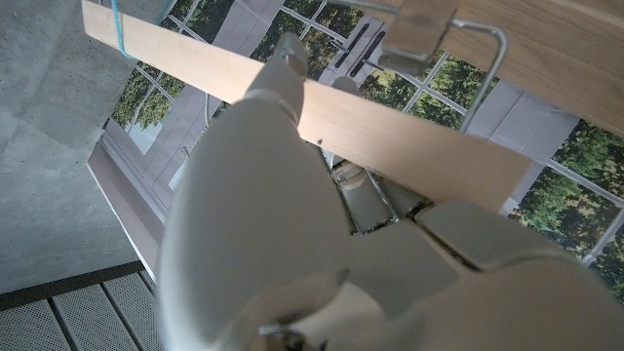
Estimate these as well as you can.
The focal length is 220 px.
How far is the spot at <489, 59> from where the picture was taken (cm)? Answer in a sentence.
From the viewpoint of this photo, the spot at <489, 59> is 42.6cm away.
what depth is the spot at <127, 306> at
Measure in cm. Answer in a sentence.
The distance between the lens and the spot at <127, 306> is 118.8cm.
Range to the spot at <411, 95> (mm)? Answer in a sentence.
The spot at <411, 95> is at a depth of 489mm.
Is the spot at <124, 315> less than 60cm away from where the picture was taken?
no
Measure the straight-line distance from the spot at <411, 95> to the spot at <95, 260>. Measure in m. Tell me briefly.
Straight-line distance, the spot at <411, 95> to the spot at <95, 260>: 1.655m.
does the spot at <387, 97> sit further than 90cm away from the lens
no
